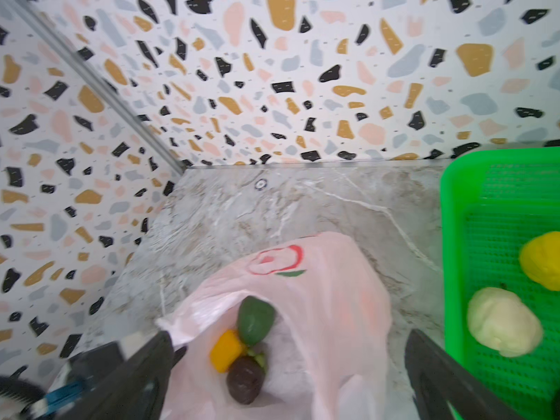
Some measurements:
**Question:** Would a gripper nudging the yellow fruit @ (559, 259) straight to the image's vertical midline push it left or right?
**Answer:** left

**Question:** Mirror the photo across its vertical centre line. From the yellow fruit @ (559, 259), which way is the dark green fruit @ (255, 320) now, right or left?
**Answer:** right

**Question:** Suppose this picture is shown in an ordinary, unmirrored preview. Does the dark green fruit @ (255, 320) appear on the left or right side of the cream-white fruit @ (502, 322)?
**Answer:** left

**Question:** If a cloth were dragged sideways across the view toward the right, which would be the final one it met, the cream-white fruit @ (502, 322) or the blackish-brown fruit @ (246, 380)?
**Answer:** the cream-white fruit

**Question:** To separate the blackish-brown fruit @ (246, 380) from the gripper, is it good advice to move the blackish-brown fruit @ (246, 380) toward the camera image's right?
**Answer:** no

